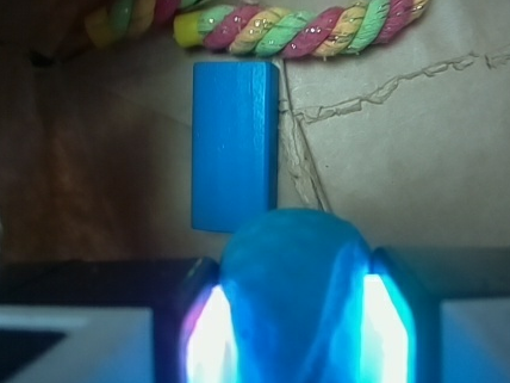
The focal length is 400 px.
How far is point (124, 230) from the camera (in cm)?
16.3
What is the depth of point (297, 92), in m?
0.154
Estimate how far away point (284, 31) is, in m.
0.141
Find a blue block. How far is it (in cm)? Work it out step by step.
Pixel: (236, 144)
Edge pixels: (193, 146), (278, 146)
Size in the image = 278 − 193 = 85 px
Actual size ≈ 3.1 cm
Depth = focal length × actual size / size in the image = 400 × 3.1 / 85 = 14.6 cm
